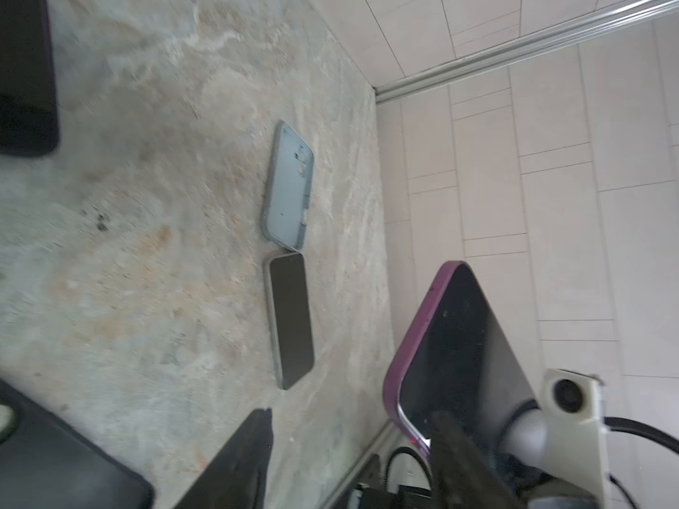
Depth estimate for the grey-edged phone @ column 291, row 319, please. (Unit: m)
approx. 0.382 meters
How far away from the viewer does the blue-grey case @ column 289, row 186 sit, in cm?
approx. 40.7 centimeters
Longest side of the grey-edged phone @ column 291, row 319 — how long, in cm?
approx. 14.5 centimeters
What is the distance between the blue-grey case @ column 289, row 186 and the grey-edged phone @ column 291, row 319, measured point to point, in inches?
approx. 6.1 inches
